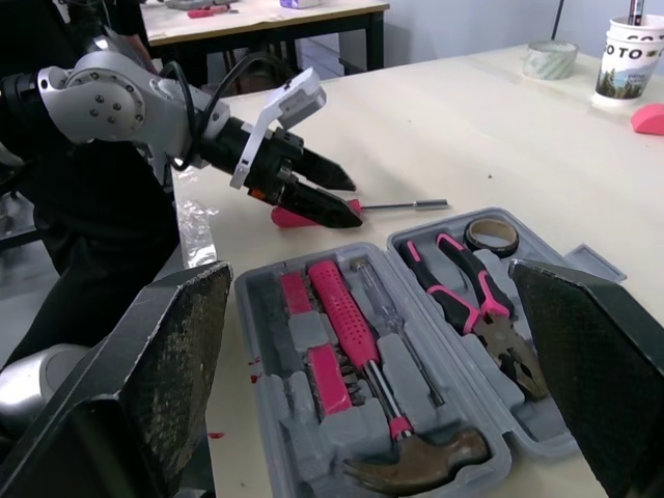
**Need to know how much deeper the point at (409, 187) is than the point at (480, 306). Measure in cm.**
14.8 cm

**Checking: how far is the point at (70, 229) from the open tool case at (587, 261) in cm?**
90.0 cm

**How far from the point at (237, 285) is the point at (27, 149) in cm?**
19.2 cm

